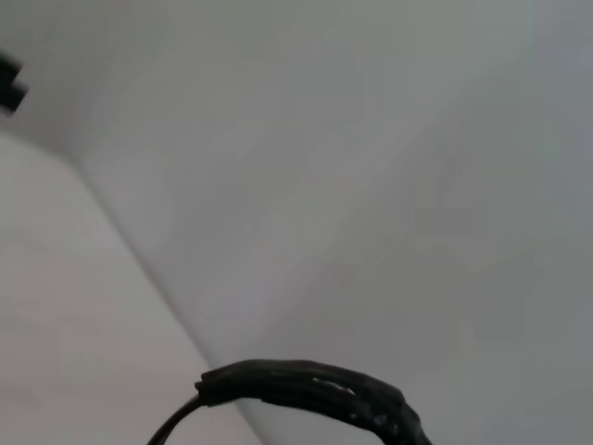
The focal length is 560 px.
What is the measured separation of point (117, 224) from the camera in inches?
27.63

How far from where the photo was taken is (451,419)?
17.35 inches

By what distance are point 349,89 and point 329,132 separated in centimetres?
4.6

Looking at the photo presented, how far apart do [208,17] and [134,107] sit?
15.2 centimetres

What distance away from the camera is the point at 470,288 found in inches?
17.86

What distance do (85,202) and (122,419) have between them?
0.361m

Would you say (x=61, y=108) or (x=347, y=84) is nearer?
(x=347, y=84)

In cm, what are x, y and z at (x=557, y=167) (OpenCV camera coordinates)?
(19.6, -4.4, 43.6)

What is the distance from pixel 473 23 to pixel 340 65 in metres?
0.134

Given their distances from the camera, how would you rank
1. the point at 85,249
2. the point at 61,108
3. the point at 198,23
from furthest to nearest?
the point at 61,108 → the point at 198,23 → the point at 85,249

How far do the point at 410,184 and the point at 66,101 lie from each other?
1.893 feet

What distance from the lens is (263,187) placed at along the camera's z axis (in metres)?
0.592

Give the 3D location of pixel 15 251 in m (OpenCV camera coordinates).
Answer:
(-0.255, 0.025, 0.503)

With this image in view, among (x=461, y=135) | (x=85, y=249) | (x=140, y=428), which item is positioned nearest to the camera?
(x=140, y=428)

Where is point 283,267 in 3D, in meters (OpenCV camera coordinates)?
(-0.020, 0.043, 0.557)

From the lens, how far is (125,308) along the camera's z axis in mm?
546

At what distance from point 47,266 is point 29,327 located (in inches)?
4.00

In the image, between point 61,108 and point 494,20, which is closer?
point 494,20

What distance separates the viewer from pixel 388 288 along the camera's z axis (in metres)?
0.492

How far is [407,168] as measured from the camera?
50.6 centimetres

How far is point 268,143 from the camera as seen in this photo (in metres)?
0.601

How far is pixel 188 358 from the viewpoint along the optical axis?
1.787 ft

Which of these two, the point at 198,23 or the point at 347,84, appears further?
the point at 198,23
